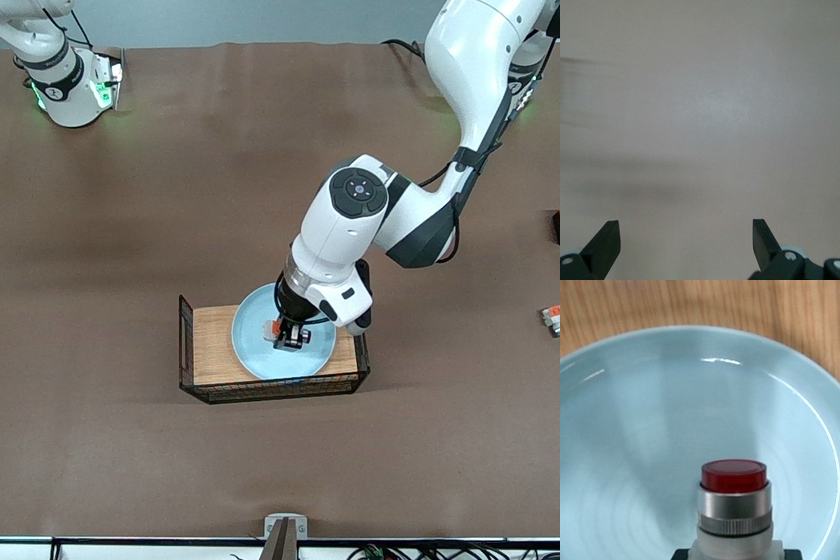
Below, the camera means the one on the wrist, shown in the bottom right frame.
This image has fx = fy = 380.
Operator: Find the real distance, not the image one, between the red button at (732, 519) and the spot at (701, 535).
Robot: My estimate is 1.5 cm.
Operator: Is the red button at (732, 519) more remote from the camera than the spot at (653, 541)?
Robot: no
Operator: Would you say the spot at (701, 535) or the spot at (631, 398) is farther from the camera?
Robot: The spot at (631, 398), I'd say.
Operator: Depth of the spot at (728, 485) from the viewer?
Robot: 12.7 cm from the camera.
